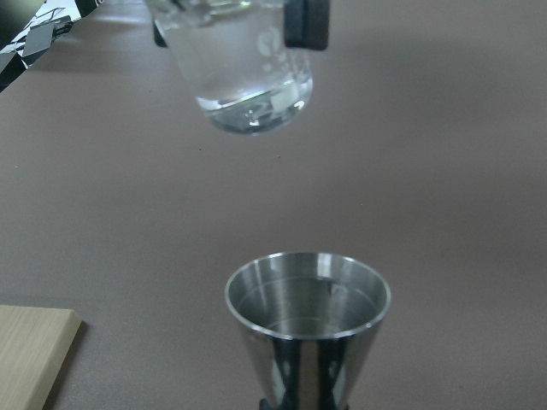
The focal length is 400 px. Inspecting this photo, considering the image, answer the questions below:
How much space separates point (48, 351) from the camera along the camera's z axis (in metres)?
0.283

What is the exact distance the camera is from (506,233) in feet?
1.148

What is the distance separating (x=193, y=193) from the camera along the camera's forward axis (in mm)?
414

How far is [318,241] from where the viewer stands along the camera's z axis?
358 mm

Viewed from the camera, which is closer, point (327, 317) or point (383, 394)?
point (327, 317)

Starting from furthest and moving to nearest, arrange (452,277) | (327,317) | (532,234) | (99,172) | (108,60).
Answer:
(108,60) > (99,172) > (532,234) > (452,277) > (327,317)

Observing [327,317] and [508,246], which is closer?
[327,317]

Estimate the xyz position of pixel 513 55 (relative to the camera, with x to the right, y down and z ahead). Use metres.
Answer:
(0.346, -0.219, 0.572)

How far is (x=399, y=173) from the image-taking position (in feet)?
1.357

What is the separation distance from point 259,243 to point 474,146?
0.868ft

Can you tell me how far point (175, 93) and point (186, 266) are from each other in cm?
30.9

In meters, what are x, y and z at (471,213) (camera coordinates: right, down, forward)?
(0.183, 0.005, 0.369)

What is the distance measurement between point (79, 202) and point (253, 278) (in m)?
0.345

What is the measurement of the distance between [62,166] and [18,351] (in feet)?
0.794

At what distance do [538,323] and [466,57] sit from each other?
0.427 metres

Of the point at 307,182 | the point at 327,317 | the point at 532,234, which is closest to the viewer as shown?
the point at 327,317

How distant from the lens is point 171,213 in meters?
0.396

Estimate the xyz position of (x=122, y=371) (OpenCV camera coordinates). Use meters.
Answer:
(-0.109, 0.119, 0.286)

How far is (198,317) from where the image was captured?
0.313m

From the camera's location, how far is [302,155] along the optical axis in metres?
0.446

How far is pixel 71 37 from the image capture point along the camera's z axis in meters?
0.736

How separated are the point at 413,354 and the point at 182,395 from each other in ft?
0.535

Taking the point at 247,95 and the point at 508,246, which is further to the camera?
the point at 508,246
